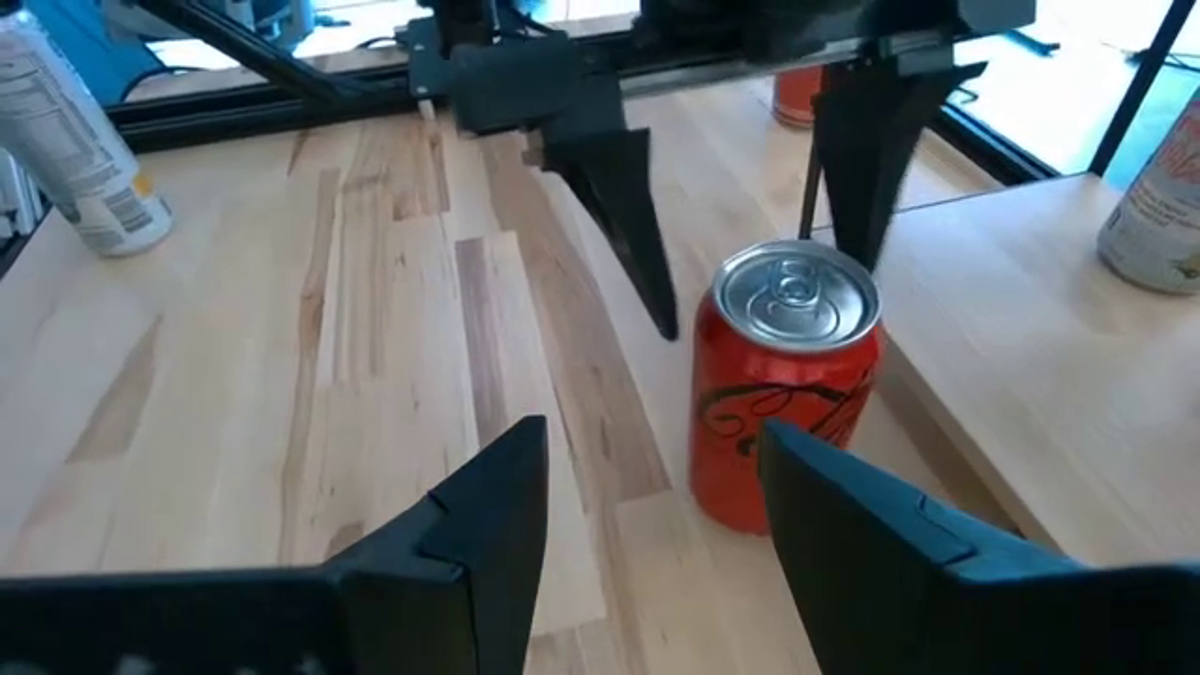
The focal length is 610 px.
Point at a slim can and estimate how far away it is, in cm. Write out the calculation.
Location: (790, 345)
Edge pixels: (692, 383), (870, 391)
Size in the image = √((870 − 692)² + (391 − 383)²) = 178 px
True size ≈ 6.1 cm
Depth = focal length × true size / size in the image = 610 × 6.1 / 178 = 20.9 cm
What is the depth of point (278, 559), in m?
0.276
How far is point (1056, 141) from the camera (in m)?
0.463
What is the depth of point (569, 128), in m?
0.169
